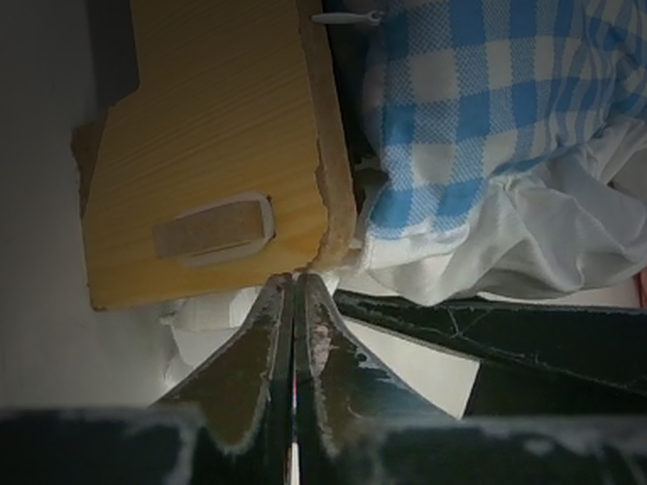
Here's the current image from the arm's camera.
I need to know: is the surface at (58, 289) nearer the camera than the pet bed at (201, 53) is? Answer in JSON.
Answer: {"answer": false}
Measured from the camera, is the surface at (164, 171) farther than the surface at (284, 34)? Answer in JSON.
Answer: {"answer": true}
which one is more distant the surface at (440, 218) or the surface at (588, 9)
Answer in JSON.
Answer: {"answer": "surface at (588, 9)"}
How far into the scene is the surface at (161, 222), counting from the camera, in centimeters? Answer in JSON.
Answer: {"answer_cm": 18.2}
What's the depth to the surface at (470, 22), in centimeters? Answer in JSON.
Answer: {"answer_cm": 13.9}
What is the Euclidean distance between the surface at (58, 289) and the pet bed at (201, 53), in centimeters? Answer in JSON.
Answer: {"answer_cm": 9.1}
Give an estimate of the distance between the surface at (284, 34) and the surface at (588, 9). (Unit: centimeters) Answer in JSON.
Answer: {"answer_cm": 10.6}
